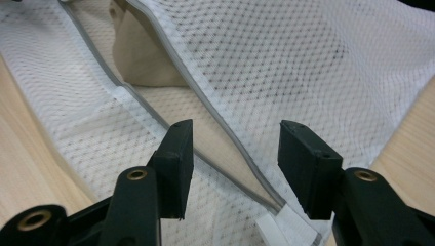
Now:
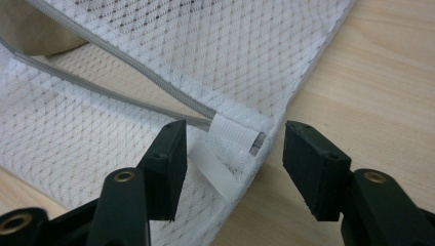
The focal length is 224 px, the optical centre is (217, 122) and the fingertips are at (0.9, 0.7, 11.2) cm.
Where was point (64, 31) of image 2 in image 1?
[162, 74]
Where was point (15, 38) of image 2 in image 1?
[127, 68]
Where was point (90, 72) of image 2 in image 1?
[169, 114]
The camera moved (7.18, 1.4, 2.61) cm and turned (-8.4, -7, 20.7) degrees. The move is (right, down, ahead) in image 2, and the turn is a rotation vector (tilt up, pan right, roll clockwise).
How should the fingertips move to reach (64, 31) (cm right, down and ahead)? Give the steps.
Same point in image 1: (162, 74)
Lens distortion: small
Without the rotation = (162, 74) rotated by (8.4, 7, -20.7) degrees = (169, 59)
Shift in x = 169 − 64 = 105 px
Pixels from centre = 169 − 217 = -48 px
Depth = (focal length × move right − pixels from centre × move ahead) / shift = (224 × 7.18 − (-48) × 2.61) / 105 = (1608.32 − (-125.28)) / 105 = 1733.6 / 105 = 16.5 cm
Right of the camera ≈ -11.4 cm
Down from the camera ≈ -6.9 cm
Offset = (right, down, depth) − fingertips = (-11.4, -6.9, 16.5) − (0.9, 0.7, 11.2) = (-12.3, -7.6, 5.3) cm
Between the fingers? no
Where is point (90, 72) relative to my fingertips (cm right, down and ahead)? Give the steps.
Same point in image 1: (169, 114)
Lens distortion: small
Without the rotation = (169, 114) rotated by (8.4, 7, -20.7) degrees = (191, 94)
Shift in x = 191 − 90 = 101 px
Pixels from centre = 191 − 217 = -26 px
Depth = (focal length × move right − pixels from centre × move ahead) / shift = (224 × 7.18 − (-26) × 2.61) / 101 = (1608.32 − (-67.86)) / 101 = 1676.18 / 101 = 16.6 cm
Right of the camera = (x − centre x) × depth / focal length = (90 − 217) × 16.6 / 224 = -9.4 cm
Down from the camera = (y − centre y) × depth / focal length = (72 − 122) × 16.6 / 224 = -3.7 cm
Offset = (right, down, depth) − fingertips = (-9.4, -3.7, 16.6) − (0.9, 0.7, 11.2) = (-10.3, -4.4, 5.4) cm
Between the fingers? no
